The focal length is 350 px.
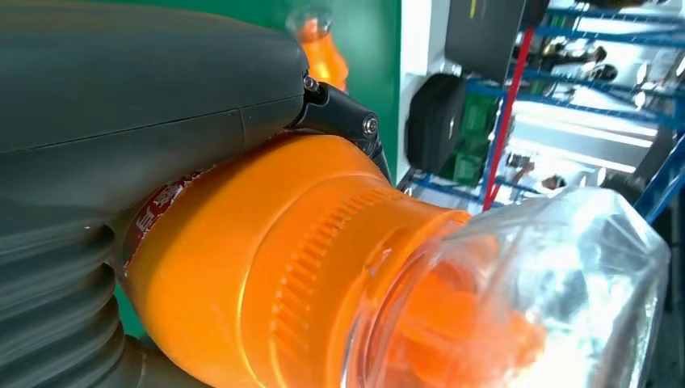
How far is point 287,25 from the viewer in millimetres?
471
